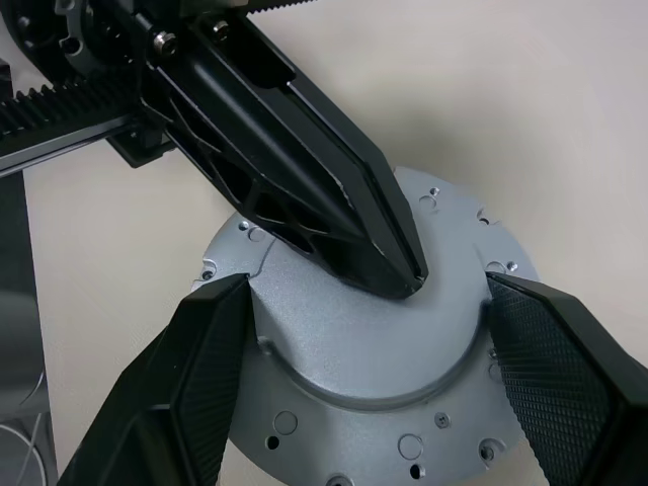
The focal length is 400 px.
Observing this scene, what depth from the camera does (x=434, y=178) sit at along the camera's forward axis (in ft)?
0.370

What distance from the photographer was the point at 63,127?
0.085m

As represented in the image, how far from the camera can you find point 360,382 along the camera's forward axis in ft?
0.279

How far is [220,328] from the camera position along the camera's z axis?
7.6cm

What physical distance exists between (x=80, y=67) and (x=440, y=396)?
0.116 m

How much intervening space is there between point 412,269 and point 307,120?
0.129 feet

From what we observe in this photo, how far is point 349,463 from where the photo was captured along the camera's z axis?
8.0 cm

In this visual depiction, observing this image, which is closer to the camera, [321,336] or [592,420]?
[592,420]

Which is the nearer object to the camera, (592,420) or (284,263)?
(592,420)

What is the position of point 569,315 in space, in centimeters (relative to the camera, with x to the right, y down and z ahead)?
(4.5, 1.3, 7.1)

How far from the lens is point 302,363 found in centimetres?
8.7

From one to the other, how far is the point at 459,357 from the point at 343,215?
1.61 inches

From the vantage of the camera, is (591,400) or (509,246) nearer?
(591,400)

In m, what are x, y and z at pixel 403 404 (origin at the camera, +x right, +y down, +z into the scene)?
(0.018, 0.034, 0.084)

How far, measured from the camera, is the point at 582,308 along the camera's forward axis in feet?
0.239

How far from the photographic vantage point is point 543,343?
7.3cm

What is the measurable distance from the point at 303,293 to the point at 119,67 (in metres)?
0.071
